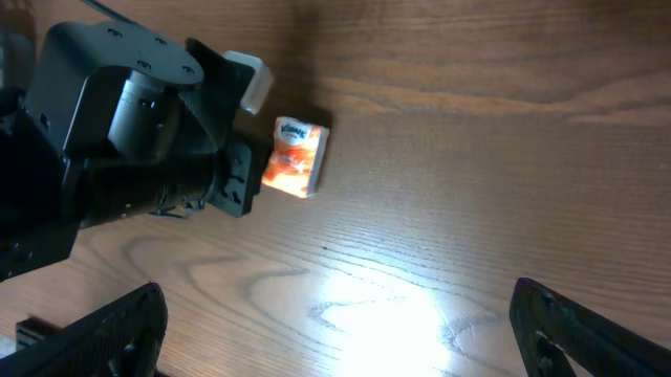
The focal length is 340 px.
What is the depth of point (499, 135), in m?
0.298
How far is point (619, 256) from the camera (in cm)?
27.2
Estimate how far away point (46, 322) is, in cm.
57.6
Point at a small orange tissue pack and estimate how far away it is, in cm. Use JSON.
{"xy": [291, 171], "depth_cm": 34.6}
